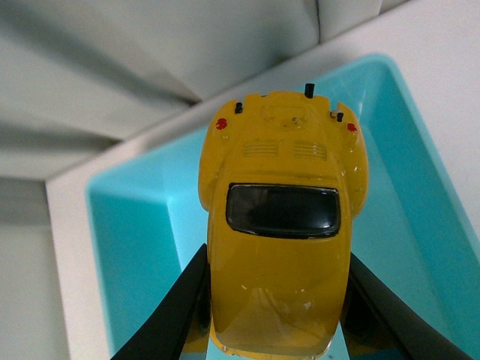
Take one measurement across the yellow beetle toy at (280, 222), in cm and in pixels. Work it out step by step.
Actual size ~ 3.5 cm
Edges: (208, 222), (351, 222)
Apparent size = 351 - 208 = 143 px
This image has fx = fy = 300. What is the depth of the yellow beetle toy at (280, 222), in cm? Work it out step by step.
Depth = focal length * actual size / apparent size = 300 * 3.5 / 143 = 7.3 cm
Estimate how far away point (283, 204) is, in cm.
6.9
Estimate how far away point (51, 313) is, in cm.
35.1
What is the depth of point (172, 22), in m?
0.194
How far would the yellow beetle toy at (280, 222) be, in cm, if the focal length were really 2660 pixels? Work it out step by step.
Depth = focal length * actual size / apparent size = 2660 * 3.5 / 143 = 65.1 cm
